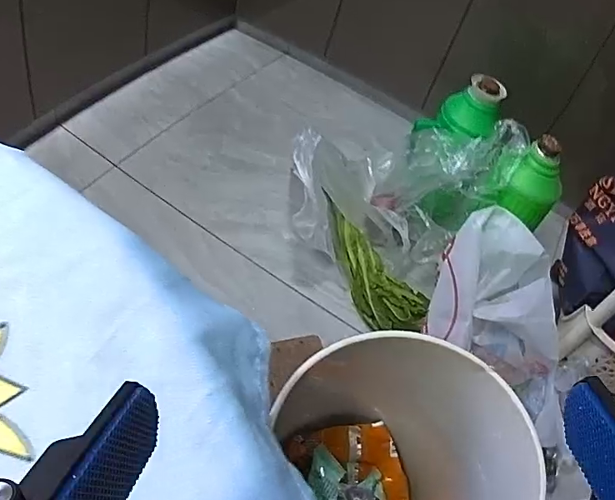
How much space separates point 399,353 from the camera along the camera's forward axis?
14.47 inches

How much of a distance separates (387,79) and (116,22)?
2.261ft

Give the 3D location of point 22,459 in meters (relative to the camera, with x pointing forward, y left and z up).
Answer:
(0.170, 0.117, -0.083)

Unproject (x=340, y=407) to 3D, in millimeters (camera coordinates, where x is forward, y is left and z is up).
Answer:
(439, -27, -140)

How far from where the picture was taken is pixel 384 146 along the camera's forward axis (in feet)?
4.035

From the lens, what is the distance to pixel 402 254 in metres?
0.910

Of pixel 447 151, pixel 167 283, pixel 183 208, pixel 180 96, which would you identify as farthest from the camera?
pixel 180 96

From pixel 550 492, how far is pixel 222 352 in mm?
794

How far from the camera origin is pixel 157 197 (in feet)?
3.266

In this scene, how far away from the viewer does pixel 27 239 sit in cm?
23.0

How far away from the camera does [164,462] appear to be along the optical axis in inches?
7.23

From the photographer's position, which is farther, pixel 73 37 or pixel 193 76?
pixel 193 76

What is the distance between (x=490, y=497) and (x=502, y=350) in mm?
543

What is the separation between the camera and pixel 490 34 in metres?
1.026

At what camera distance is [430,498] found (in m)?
0.437

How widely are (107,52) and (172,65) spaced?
243 mm

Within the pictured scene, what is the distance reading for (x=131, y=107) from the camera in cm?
113.5

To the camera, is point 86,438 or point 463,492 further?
point 463,492

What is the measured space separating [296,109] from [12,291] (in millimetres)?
1104

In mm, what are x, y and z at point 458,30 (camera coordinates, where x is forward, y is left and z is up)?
(1062, -337, 507)

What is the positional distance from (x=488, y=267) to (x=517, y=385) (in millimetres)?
247

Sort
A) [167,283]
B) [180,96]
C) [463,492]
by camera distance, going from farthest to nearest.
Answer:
1. [180,96]
2. [463,492]
3. [167,283]

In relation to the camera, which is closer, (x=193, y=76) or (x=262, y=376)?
(x=262, y=376)
